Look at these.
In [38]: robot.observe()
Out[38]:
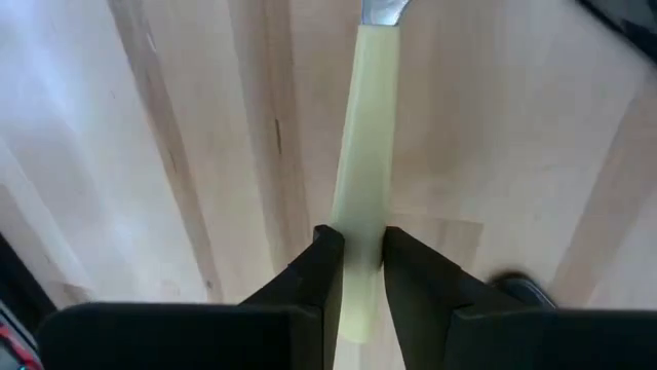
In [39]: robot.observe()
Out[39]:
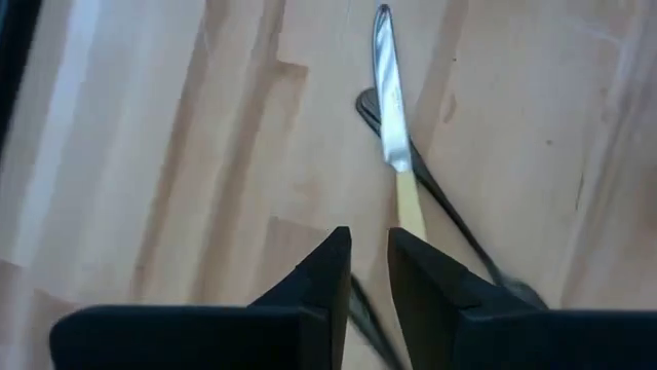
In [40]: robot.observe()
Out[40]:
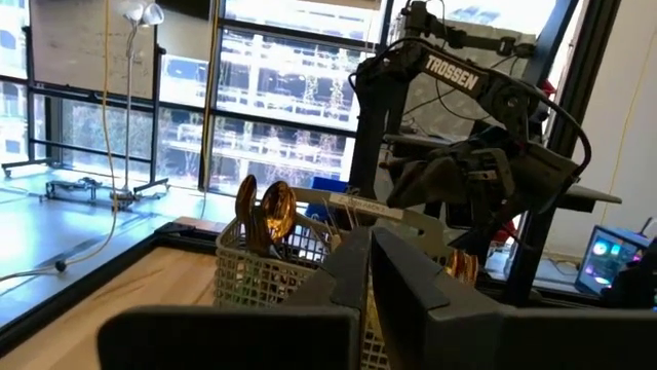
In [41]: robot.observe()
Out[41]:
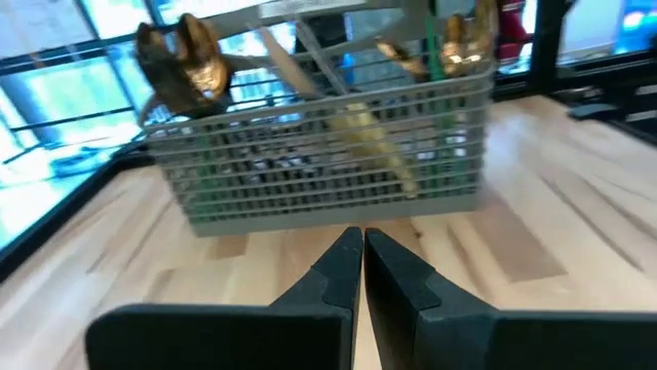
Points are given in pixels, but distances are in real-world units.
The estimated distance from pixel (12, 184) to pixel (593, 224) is 3673 millimetres.
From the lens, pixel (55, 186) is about 2479 millimetres away.
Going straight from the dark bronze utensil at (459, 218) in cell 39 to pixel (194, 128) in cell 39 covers 188 millimetres.
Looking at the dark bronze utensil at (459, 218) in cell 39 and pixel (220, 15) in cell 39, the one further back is pixel (220, 15) in cell 39.
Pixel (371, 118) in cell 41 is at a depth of 293 millimetres.
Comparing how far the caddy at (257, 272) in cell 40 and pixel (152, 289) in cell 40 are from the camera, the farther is pixel (152, 289) in cell 40.
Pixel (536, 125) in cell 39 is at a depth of 197 millimetres.
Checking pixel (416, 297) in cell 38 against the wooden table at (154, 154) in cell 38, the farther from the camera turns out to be the wooden table at (154, 154) in cell 38.
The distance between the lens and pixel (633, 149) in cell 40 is 2378 millimetres.
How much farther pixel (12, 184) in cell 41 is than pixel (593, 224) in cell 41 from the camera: 2369 millimetres.
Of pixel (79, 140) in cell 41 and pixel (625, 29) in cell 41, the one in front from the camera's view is pixel (625, 29) in cell 41.
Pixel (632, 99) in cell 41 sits 528 millimetres from the camera.
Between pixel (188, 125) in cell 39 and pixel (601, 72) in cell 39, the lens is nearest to pixel (601, 72) in cell 39.
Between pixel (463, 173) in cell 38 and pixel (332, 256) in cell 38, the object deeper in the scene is pixel (463, 173) in cell 38.
